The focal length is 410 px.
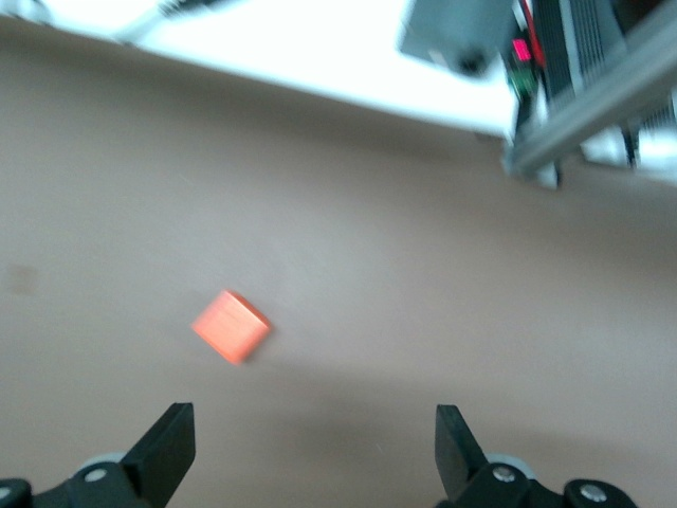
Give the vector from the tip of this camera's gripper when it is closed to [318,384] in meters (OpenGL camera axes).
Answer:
(-0.014, -0.073, -0.275)

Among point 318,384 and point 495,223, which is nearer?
point 318,384

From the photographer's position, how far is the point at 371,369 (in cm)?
44.5

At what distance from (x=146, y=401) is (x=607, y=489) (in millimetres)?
432

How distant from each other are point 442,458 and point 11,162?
52.4cm

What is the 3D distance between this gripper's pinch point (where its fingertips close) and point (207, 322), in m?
0.255

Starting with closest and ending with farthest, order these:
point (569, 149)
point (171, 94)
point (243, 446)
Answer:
point (569, 149) → point (243, 446) → point (171, 94)

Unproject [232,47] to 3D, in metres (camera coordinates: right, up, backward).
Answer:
(-0.128, 0.247, -0.475)

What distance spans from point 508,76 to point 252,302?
1.321ft

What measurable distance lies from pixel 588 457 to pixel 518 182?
32.0 centimetres

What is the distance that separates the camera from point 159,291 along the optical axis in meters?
0.437

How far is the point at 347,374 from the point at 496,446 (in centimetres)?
18.2

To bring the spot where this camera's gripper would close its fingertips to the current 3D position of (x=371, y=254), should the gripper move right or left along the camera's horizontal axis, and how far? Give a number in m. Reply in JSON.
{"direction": "right", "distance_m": 0.044}

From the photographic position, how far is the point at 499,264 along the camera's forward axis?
47.1cm

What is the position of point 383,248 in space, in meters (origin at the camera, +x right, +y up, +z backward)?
(0.047, 0.012, -0.462)

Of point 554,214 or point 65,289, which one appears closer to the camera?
point 65,289

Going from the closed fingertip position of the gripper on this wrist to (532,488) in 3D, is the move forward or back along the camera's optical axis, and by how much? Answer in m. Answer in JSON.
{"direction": "back", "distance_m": 0.064}

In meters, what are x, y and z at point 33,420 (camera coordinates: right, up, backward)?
(-0.313, -0.164, -0.412)

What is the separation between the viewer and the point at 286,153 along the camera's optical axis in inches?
18.39

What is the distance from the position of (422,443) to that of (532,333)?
17.5 cm

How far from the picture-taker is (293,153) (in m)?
0.468

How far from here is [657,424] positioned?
463mm

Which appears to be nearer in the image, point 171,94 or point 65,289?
point 65,289

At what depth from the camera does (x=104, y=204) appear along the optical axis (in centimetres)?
44.3

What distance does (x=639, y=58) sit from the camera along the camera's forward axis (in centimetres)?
27.1

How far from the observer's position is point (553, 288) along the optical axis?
1.551 ft

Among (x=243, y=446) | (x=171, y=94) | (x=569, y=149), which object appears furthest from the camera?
(x=171, y=94)
